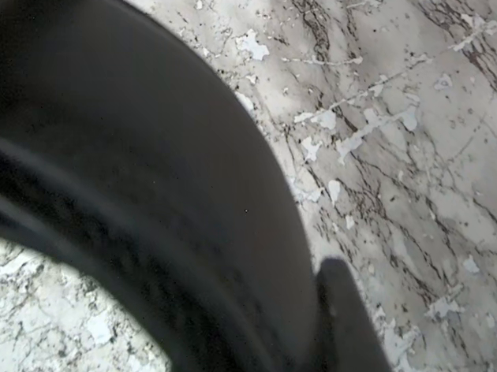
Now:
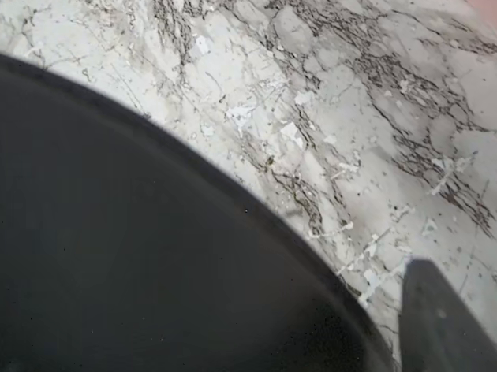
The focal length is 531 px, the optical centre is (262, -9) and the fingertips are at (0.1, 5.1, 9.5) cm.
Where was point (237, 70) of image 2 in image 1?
out of view
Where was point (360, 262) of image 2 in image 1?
[363, 98]
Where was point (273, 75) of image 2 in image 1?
out of view
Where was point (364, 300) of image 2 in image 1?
[357, 138]
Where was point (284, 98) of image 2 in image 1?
out of view
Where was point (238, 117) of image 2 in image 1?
out of view
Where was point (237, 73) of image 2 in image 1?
out of view
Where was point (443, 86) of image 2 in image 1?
out of view
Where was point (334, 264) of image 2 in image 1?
[334, 94]
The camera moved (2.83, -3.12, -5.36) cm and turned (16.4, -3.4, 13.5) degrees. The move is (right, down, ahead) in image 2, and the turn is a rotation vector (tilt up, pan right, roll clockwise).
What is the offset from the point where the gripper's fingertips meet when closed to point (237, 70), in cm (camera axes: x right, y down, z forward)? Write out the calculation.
In image 1: out of view, so can't triangulate
Estimated depth ≈ 35.9 cm
Right of the camera ≈ -1.6 cm
Down from the camera ≈ 5.0 cm
Offset = (right, down, depth) - fingertips = (-1.6, 5.0, 35.9) - (0.1, 5.1, 9.5) = (-1.7, -0.1, 26.4) cm
Between the fingers? no
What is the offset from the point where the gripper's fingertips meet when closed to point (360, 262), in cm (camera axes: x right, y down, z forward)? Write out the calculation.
In image 1: (363, 98)
Lens distortion: small
With the camera's turn undone = (363, 98) rotated by (-16.4, 3.4, -13.5) degrees = (452, 237)
Parallax in x = 452 - 360 = 92 px
Pixels from centre = 452 - 262 = 190 px
Depth = (focal length × move right - pixels from centre × move ahead) / parallax = (531 × 2.83 - 190 × (-5.36)) / 92 = (1502.73 - (-1018.4)) / 92 = 2521.13 / 92 = 27.4 cm
Right of the camera ≈ 5.1 cm
Down from the camera ≈ 13.0 cm
Offset = (right, down, depth) - fingertips = (5.1, 13.0, 27.4) - (0.1, 5.1, 9.5) = (5.0, 7.9, 17.9) cm
Between the fingers? no
